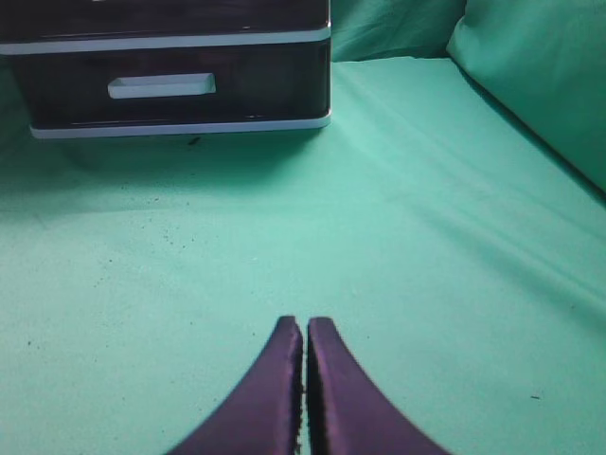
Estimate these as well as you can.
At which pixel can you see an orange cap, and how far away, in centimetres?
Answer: not in frame
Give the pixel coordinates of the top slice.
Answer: not found
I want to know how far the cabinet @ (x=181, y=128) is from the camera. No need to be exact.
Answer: 49 centimetres
